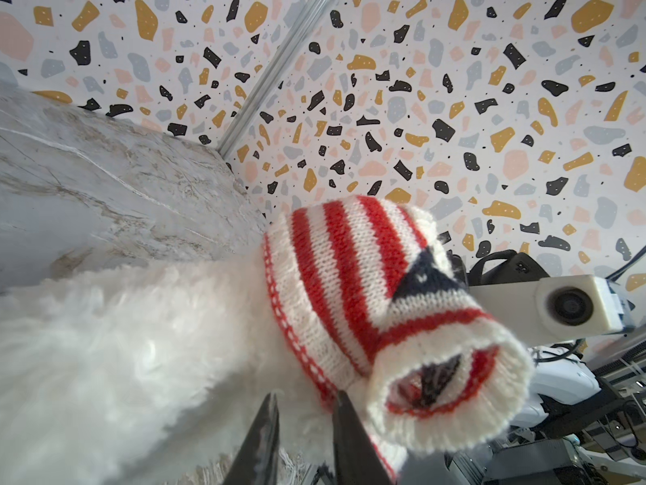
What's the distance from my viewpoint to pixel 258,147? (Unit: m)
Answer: 0.855 metres
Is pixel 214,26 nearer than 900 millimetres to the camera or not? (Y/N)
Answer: Y
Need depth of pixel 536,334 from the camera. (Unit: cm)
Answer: 18.8 centimetres
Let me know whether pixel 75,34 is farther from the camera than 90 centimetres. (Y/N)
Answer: N
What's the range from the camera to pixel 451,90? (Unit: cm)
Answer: 70.4 centimetres
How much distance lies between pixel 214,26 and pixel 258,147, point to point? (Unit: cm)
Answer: 30.2 centimetres
